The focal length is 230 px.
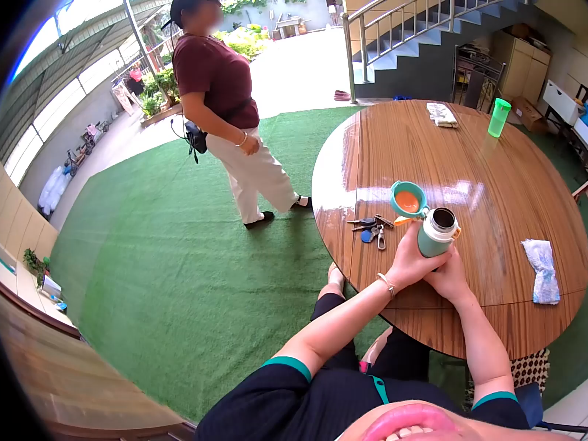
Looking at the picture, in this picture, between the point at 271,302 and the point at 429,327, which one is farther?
the point at 271,302

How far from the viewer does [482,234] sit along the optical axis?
0.416 meters

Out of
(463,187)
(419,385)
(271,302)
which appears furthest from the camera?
(271,302)

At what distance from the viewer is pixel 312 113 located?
2.082 m

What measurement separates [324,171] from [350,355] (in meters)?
0.558

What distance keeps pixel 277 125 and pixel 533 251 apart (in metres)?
2.203

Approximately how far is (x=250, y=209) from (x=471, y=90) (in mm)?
1725

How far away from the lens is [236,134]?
30.09 inches

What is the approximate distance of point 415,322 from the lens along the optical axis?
36.7 cm

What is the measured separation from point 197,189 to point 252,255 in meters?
0.980

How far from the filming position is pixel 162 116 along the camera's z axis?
3.437 metres

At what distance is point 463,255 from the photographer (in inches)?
16.42

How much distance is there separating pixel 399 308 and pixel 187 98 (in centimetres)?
84.4

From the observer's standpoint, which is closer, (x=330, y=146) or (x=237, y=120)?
(x=330, y=146)

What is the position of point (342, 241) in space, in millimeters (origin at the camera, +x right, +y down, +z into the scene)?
(114, 49, 520)

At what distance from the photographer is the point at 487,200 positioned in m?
0.457

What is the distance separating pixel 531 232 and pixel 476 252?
0.234 meters

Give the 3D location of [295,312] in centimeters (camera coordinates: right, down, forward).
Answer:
(-0.4, 50.3, 117.0)

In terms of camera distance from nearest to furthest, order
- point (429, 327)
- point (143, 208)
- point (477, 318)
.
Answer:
point (477, 318), point (429, 327), point (143, 208)

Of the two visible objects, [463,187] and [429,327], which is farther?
[463,187]

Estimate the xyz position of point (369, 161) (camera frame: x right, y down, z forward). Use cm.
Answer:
(22.2, -18.1, 63.5)

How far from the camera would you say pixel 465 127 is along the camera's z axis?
64.6cm

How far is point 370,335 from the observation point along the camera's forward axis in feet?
3.272
